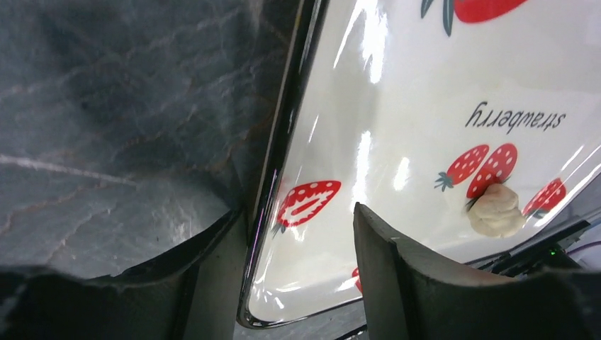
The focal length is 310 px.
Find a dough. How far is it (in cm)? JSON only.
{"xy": [497, 219], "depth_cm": 25.0}
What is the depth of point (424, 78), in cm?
14.1
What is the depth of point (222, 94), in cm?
10.8
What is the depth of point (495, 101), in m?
0.17
